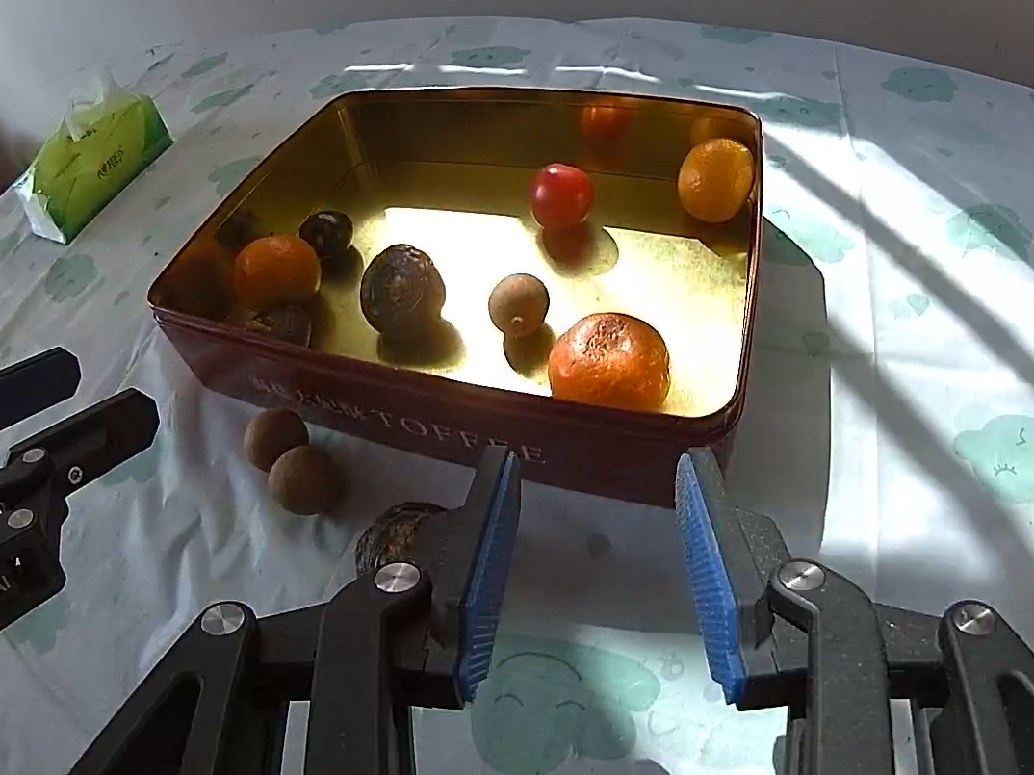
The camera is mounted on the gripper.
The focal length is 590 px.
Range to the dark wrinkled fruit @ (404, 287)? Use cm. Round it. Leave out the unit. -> 22
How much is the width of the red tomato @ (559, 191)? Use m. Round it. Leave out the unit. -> 0.03
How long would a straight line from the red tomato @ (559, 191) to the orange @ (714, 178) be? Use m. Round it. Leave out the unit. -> 0.07
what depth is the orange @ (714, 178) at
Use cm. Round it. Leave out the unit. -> 26
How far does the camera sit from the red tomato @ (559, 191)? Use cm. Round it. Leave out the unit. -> 26
